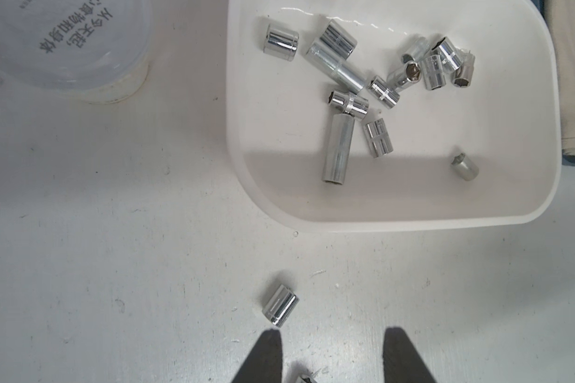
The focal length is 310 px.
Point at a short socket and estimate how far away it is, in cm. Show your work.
Pixel: (345, 102)
Endpoints: (330, 95), (367, 111)
Apparent size = sqrt((367 - 330)**2 + (111 - 95)**2) = 40 px
True size ~ 3.4 cm
Depth = focal length * true size / apparent size = 310 * 3.4 / 40 = 26.4 cm
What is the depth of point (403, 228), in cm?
18.5
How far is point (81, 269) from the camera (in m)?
0.18
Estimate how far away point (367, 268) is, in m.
0.25
